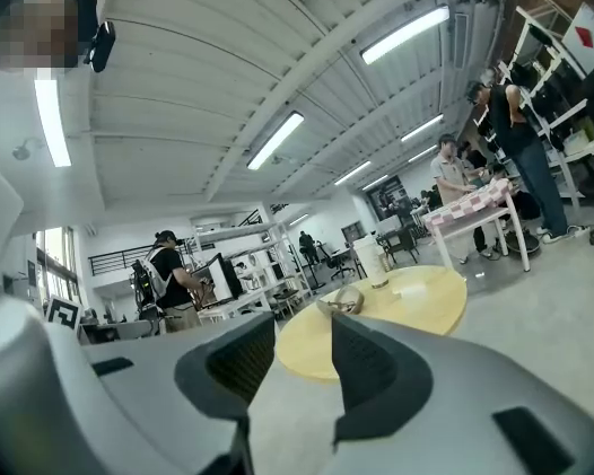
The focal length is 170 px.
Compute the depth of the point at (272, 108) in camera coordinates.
Maybe 1.79 m.
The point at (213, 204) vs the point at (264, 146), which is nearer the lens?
The point at (264, 146) is the nearer one.
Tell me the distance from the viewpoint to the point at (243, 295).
It's 1.97 m away.
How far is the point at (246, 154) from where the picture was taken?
About 2.72 m from the camera.
